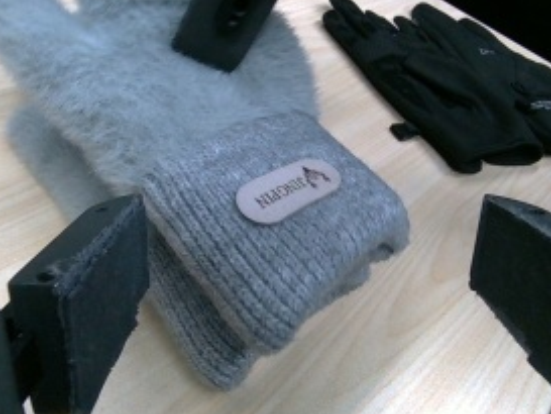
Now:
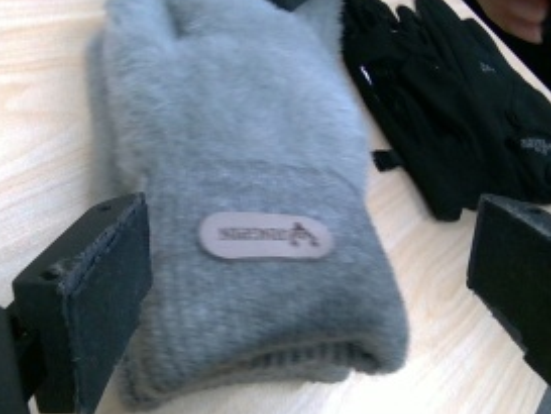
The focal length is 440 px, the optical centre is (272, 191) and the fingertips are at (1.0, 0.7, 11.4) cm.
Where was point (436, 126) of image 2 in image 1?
[445, 100]
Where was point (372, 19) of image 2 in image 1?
[371, 27]
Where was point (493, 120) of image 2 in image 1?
[500, 90]
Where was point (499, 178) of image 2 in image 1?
[512, 132]
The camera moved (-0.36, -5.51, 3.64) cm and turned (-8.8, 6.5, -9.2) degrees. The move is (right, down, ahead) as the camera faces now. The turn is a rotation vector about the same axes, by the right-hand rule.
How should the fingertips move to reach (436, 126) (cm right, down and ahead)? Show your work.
Match in image 1: (445, 100)
Lens distortion: small
Without the rotation = (445, 100) rotated by (8.8, -6.5, 9.2) degrees = (413, 58)
Parallax in y = 58 - 126 = -68 px
Pixels from centre = 58 - 191 = -133 px
Depth = (focal length × move down - pixels from centre × move ahead) / parallax = (440 × (-5.51) - (-133) × 3.64) / (-68) = (-2424.4 - (-484.12)) / (-68) = -1940.28 / (-68) = 28.5 cm
Right of the camera = (x - centre x) × depth / focal length = (436 - 272) × 28.5 / 440 = 10.6 cm
Down from the camera = (y - centre y) × depth / focal length = (126 - 191) × 28.5 / 440 = -4.2 cm
From the fingertips = (right, down, depth) - fingertips = (10.6, -4.2, 28.5) - (1.0, 0.7, 11.4) = (9.6, -4.9, 17.1) cm
Would the fingertips close on that exact spot? no
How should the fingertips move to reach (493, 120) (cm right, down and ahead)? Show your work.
Match in image 1: (500, 90)
Lens distortion: small
Without the rotation = (500, 90) rotated by (8.8, -6.5, 9.2) degrees = (466, 58)
Parallax in y = 58 - 120 = -62 px
Pixels from centre = 58 - 191 = -133 px
Depth = (focal length × move down - pixels from centre × move ahead) / parallax = (440 × (-5.51) - (-133) × 3.64) / (-62) = (-2424.4 - (-484.12)) / (-62) = -1940.28 / (-62) = 31.3 cm
Right of the camera = (x - centre x) × depth / focal length = (493 - 272) × 31.3 / 440 = 15.7 cm
Down from the camera = (y - centre y) × depth / focal length = (120 - 191) × 31.3 / 440 = -5.1 cm
From the fingertips = (right, down, depth) - fingertips = (15.7, -5.1, 31.3) - (1.0, 0.7, 11.4) = (14.7, -5.8, 19.9) cm
Would the fingertips close on that exact spot? no
